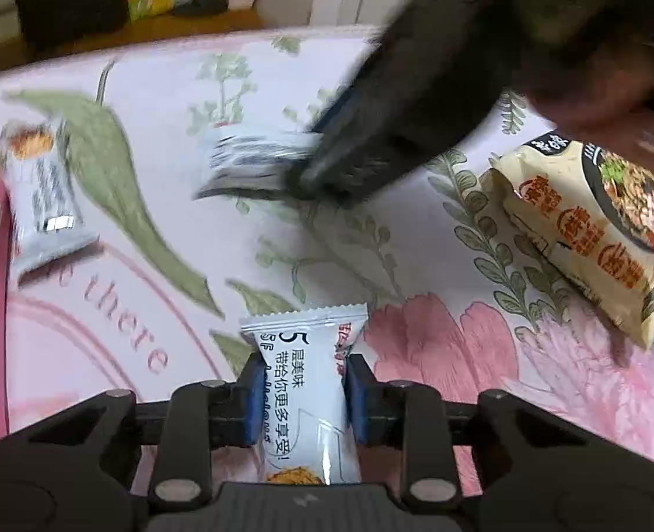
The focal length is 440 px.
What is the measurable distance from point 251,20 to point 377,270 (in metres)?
1.497

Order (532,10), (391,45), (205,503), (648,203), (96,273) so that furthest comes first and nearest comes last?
(648,203) > (96,273) > (391,45) > (532,10) > (205,503)

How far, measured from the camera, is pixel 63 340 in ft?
0.543

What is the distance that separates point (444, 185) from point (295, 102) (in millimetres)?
119

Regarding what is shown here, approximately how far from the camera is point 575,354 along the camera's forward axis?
206 millimetres

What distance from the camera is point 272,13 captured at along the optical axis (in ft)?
4.375

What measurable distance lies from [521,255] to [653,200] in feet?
0.401

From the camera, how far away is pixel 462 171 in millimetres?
275

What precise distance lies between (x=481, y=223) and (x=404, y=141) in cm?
15.1

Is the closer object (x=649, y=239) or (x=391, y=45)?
(x=391, y=45)

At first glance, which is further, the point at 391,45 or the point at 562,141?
the point at 562,141

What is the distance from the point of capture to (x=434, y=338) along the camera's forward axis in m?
0.198

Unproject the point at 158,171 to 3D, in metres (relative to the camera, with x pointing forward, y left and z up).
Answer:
(0.230, 0.095, 0.053)

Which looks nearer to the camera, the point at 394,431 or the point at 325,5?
the point at 394,431

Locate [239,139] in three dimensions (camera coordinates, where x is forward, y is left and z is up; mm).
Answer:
(210, 44, 64)

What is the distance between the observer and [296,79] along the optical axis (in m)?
0.313

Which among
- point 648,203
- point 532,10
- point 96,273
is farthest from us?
point 648,203

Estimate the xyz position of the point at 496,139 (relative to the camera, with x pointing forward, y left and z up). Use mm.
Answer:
(309, -131, 97)

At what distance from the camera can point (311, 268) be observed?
0.687ft

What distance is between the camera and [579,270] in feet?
0.728

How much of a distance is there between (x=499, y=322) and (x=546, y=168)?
0.102 metres

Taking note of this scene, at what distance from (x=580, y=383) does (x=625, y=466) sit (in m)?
0.164

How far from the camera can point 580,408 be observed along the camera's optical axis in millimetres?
188
